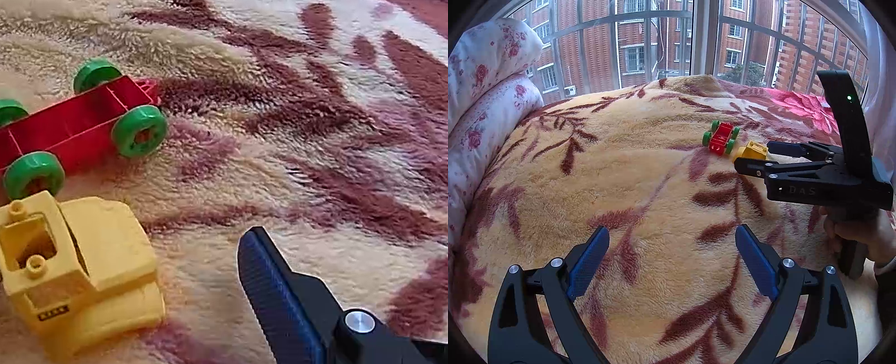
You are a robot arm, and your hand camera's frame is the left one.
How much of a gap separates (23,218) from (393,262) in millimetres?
118

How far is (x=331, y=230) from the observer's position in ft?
0.47

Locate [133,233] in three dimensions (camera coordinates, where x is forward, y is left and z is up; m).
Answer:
(0.114, 0.024, -0.014)

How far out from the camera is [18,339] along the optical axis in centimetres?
10.3

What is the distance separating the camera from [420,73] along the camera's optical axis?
0.20 meters

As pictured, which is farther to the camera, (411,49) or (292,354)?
(411,49)

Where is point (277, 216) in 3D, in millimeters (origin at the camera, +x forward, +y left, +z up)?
(144, -19, -12)

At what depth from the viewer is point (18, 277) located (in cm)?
8.6

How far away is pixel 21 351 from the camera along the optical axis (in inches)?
4.00

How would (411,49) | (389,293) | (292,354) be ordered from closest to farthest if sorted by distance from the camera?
(292,354) < (389,293) < (411,49)

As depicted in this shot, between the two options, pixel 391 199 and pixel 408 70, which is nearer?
pixel 391 199

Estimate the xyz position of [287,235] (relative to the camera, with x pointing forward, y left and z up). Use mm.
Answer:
(140, -22, -18)

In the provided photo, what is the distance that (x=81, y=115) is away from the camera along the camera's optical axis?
0.14 meters

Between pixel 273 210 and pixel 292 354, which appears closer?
pixel 292 354

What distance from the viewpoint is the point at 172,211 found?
0.456 ft

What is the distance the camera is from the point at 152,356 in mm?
109

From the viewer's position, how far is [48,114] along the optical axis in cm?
13.7

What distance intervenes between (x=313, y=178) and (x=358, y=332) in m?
0.08

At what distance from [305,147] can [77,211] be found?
0.301ft

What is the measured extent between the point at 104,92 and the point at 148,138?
0.082 feet

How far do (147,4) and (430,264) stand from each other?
0.593 feet

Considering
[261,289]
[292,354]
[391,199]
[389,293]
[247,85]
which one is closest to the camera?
[292,354]

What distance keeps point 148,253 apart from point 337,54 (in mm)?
138
